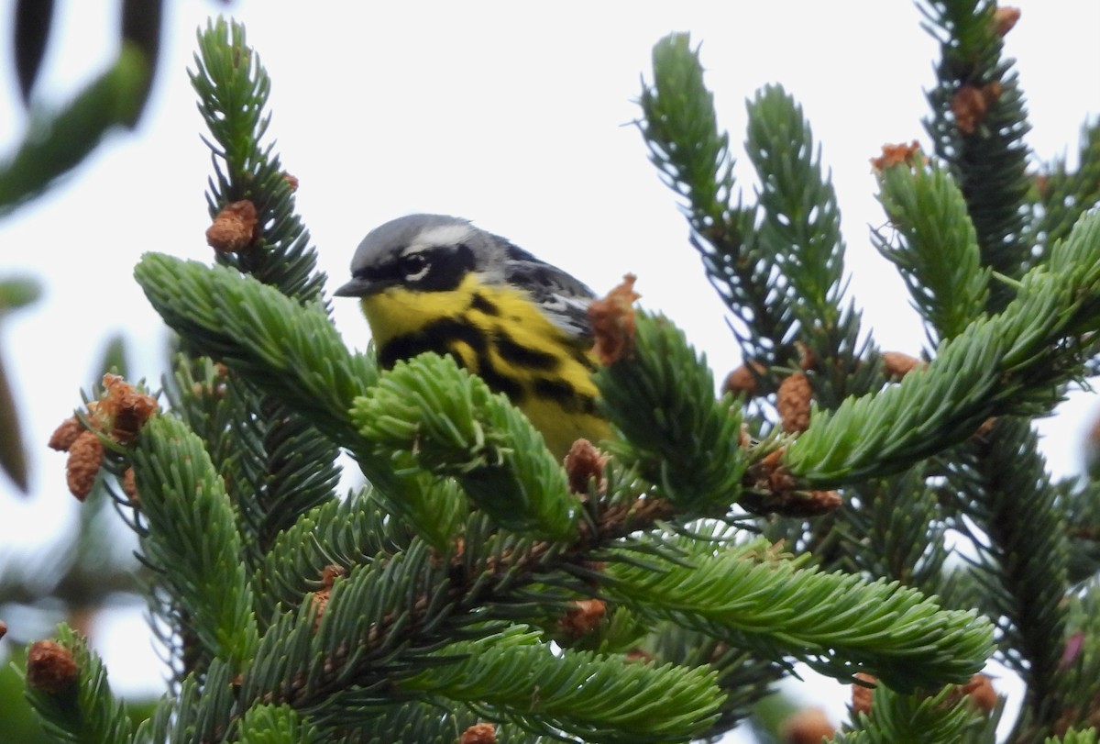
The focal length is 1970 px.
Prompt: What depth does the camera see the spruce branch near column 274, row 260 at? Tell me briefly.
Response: Measured from the camera, the spruce branch near column 274, row 260 is 35.8 cm away.

